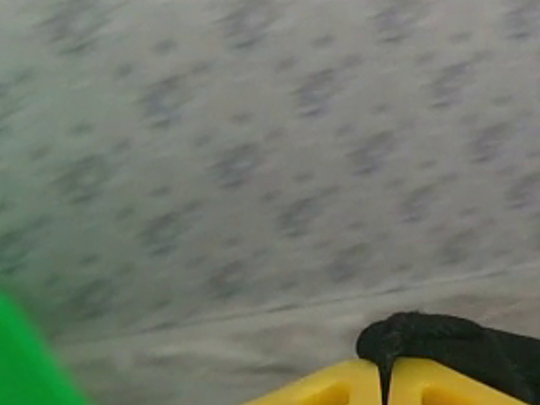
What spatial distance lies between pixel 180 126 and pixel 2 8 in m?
0.149

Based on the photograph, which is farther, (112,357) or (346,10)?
(112,357)

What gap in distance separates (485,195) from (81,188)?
1.205 ft

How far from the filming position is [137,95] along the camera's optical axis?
0.549 metres

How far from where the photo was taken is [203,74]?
55.1cm

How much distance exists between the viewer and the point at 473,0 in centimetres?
56.4

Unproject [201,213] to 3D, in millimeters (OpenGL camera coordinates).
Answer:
(-54, -7, -637)

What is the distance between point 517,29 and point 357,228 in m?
0.230

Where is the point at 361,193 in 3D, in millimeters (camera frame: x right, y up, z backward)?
(82, 8, -670)

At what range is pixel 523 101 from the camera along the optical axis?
2.120 ft

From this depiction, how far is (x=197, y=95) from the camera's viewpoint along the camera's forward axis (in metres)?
0.561

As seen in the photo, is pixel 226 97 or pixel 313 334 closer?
pixel 226 97

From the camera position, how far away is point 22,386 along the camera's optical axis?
0.555m

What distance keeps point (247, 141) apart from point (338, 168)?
8.9 cm

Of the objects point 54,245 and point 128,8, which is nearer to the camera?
point 128,8

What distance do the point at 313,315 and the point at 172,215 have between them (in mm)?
176

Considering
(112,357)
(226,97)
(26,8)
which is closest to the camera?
(26,8)

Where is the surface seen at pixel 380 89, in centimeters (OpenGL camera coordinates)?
(8.9, 9.1, -59.9)

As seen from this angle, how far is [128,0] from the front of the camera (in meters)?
0.500

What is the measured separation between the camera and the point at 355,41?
56.3 cm

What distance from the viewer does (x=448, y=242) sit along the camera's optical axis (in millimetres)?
744

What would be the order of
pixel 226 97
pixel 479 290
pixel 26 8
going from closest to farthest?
pixel 26 8, pixel 226 97, pixel 479 290

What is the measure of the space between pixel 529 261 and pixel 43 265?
0.483 meters
